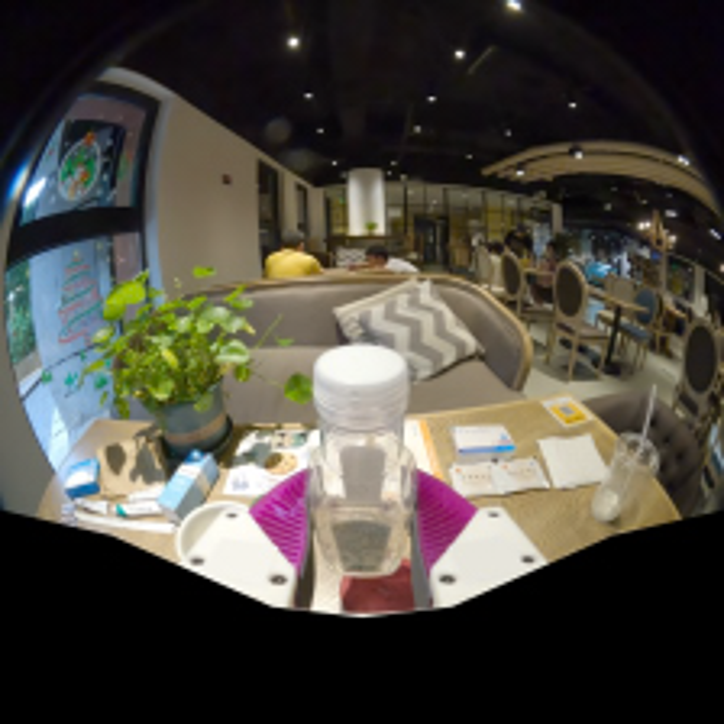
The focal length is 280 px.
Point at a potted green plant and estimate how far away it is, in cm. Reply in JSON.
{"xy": [169, 357], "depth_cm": 28.8}
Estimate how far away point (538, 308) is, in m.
2.499
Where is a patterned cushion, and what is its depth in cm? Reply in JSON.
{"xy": [418, 324], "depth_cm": 112.0}
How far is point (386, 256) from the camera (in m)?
2.637
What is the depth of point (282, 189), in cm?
384.2
